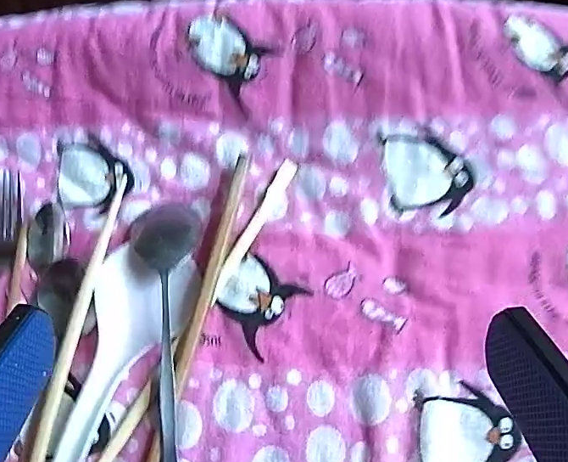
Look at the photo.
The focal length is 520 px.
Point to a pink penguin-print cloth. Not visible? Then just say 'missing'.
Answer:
column 426, row 242
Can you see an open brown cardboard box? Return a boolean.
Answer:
False
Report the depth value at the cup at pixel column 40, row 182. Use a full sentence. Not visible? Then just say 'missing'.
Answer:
missing
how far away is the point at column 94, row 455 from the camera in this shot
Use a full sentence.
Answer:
The point at column 94, row 455 appears at a camera distance of 0.219 m.
